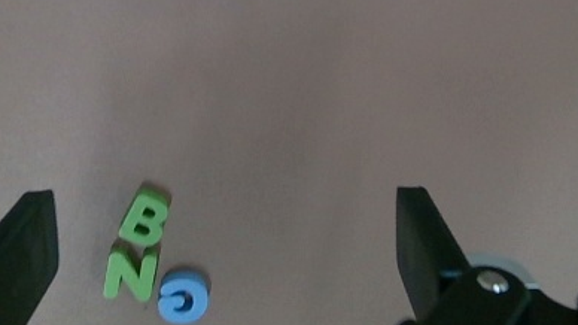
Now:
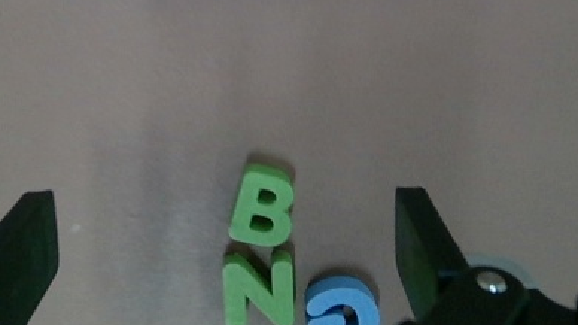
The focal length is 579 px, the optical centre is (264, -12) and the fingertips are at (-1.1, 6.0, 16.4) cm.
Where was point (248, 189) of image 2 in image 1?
[138, 205]
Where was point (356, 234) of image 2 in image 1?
[204, 245]
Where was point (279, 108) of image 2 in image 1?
[169, 155]
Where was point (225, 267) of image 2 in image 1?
[111, 255]
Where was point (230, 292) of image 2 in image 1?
[110, 272]
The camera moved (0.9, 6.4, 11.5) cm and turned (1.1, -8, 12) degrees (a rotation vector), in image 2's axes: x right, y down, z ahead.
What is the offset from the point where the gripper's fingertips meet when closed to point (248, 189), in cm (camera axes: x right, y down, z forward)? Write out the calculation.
Same point in image 1: (138, 205)
Lens distortion: small, but the point shifts too little to triangulate reliably
Estimated depth ≈ 23.4 cm
Right of the camera = (x − centre x) × depth / focal length = (248 − 264) × 23.4 / 579 = -0.6 cm
Down from the camera = (y − centre y) × depth / focal length = (189 − (-12)) × 23.4 / 579 = 8.1 cm
From the fingertips = (right, down, depth) − fingertips = (-0.6, 8.1, 23.4) − (-1.1, 6.0, 16.4) = (0.5, 2.1, 7.0) cm
Between the fingers? no
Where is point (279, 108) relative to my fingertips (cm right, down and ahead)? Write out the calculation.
Same point in image 1: (169, 155)
Lens distortion: small
With the camera's turn undone = (169, 155) rotated by (-1.1, 8, -12) degrees = (287, 173)
Shift in y = 173 − 108 = 65 px
Pixels from centre = 173 − (-12) = 185 px
Depth = (focal length × move down − pixels from centre × move ahead) / shift = (579 × 6.4 − 185 × 11.5) / 65 = (3705.6 − 2127.5) / 65 = 1578.1 / 65 = 24.3 cm
Right of the camera = (x − centre x) × depth / focal length = (279 − 264) × 24.3 / 579 = 0.6 cm
Down from the camera = (y − centre y) × depth / focal length = (108 − (-12)) × 24.3 / 579 = 5.0 cm
From the fingertips = (right, down, depth) − fingertips = (0.6, 5.0, 24.3) − (-1.1, 6.0, 16.4) = (1.7, -1.0, 7.9) cm
Between the fingers? no
